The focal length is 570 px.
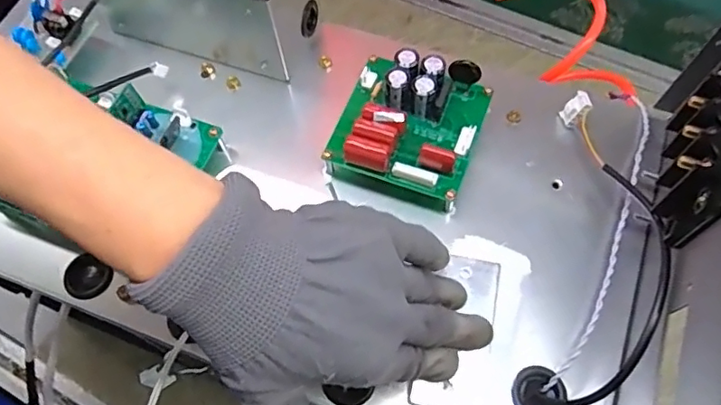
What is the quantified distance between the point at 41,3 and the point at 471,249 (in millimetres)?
345

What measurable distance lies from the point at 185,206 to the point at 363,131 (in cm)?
14.7

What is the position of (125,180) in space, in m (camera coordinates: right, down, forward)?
(-0.091, -0.009, 0.220)

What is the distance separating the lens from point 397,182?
13.84 inches

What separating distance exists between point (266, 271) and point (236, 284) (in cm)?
1.3

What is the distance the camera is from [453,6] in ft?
2.504

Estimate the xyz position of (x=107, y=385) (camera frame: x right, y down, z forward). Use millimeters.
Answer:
(-255, 184, 574)

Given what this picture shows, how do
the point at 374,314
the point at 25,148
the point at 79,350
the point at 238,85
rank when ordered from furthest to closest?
the point at 79,350 → the point at 238,85 → the point at 374,314 → the point at 25,148

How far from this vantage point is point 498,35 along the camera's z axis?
2.433ft

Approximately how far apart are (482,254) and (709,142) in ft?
0.436

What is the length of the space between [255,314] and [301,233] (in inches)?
1.50

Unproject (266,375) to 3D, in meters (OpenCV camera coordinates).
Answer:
(-0.039, 0.072, 0.237)

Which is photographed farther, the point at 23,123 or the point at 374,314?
the point at 374,314

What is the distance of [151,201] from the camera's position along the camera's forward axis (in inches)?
8.60

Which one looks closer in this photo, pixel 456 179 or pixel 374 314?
pixel 374 314

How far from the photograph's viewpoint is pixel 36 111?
0.717 ft

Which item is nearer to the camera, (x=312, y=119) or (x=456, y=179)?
(x=456, y=179)

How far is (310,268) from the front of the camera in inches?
9.18

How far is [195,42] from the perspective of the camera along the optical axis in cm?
42.5

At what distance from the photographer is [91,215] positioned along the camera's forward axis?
21.1cm

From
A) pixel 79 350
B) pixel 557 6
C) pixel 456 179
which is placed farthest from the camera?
pixel 557 6

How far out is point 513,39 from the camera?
2.423 feet

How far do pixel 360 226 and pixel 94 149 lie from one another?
0.112 metres
